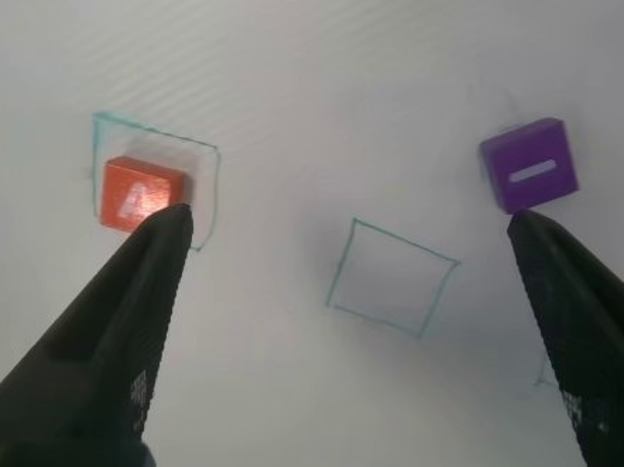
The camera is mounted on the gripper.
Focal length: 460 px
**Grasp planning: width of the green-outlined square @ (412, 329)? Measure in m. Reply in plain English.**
Best guess: 0.051 m.

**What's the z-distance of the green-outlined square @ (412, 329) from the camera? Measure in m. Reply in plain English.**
Looks like 0.225 m.

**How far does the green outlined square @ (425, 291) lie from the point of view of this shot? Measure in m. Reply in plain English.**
Roughly 0.218 m.

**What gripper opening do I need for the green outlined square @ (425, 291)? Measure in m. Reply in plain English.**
Best guess: 0.052 m.

